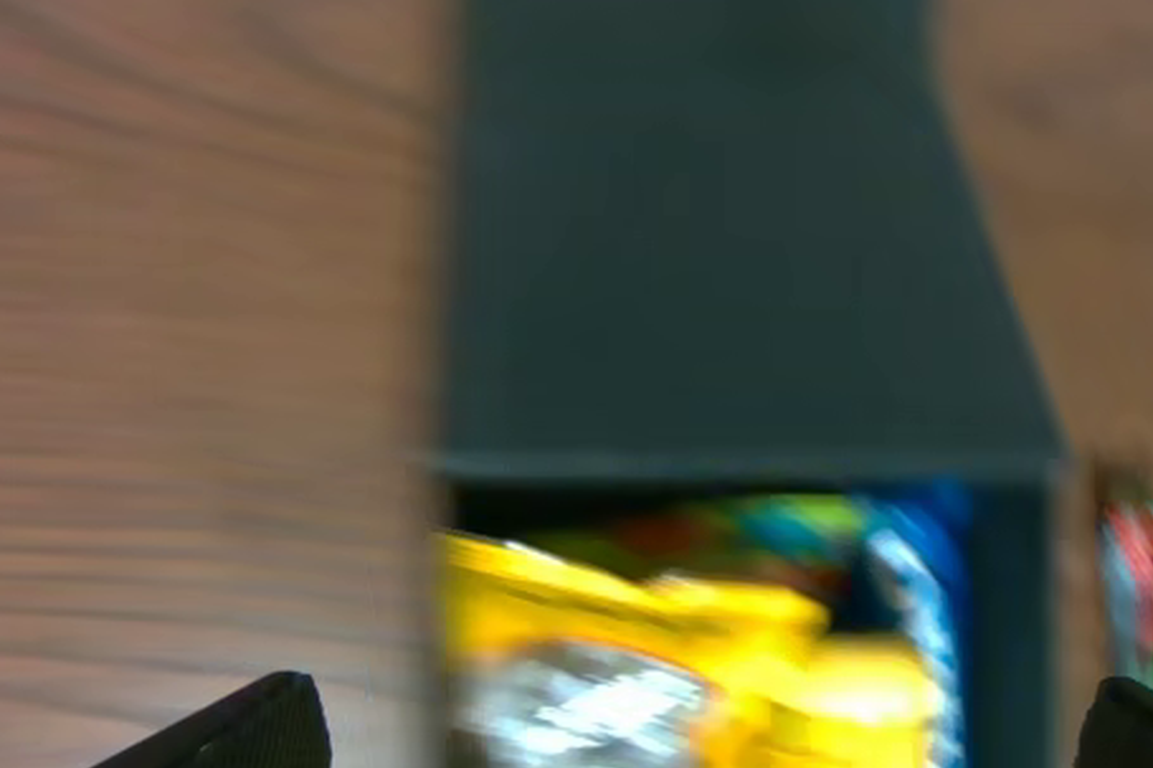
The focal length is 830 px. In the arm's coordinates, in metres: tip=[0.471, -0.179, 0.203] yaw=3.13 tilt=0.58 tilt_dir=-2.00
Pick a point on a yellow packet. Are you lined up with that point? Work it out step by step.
Yellow packet: pixel (619, 672)
Going straight down, the gripper lands at: (559, 576)
Offset right in the picture ≈ 0.017 m
Offset up in the picture ≈ -0.029 m
Picture right, in the arm's axes = (cos(yaw), sin(yaw)) = (cos(3.13), sin(3.13)) = (-1.000, 0.012)
Picture up, in the arm's axes = (-sin(yaw), cos(yaw)) = (-0.012, -1.000)
Move = offset right * picture right + offset up * picture up = 0.017 * (-1.000, 0.012) + (-0.029) * (-0.012, -1.000) = (-0.017, 0.029) m
Goal = tip + move = (0.471, -0.179) + (-0.017, 0.029) = (0.454, -0.150) m
Length of the move = sqrt((-0.017)^2 + 0.029^2) = 0.034 m
Lined up (within 0.02 m)? 0.034 >= 0.02, so no
